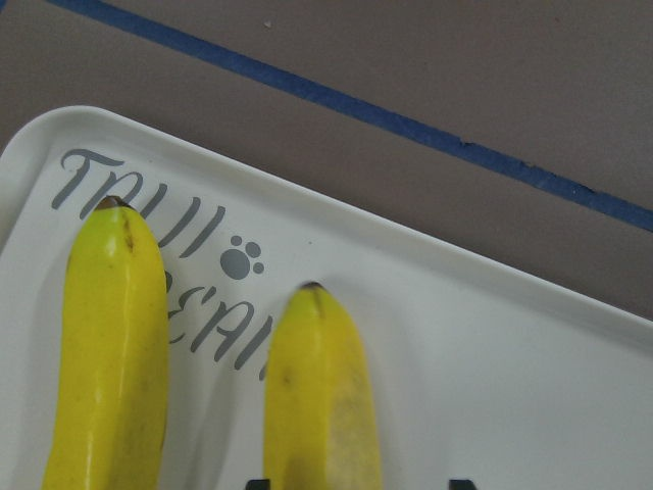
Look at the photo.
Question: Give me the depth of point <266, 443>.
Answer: approximately 18.3 centimeters

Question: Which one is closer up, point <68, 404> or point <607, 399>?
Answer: point <68, 404>

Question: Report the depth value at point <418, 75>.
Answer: approximately 22.9 centimeters

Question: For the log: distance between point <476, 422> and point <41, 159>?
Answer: approximately 22.5 centimeters

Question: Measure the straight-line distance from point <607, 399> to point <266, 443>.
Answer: approximately 14.9 centimeters

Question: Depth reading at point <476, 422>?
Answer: approximately 20.5 centimeters

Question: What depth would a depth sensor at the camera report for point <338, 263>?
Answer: approximately 21.3 centimeters

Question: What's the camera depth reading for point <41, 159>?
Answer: approximately 21.3 centimeters

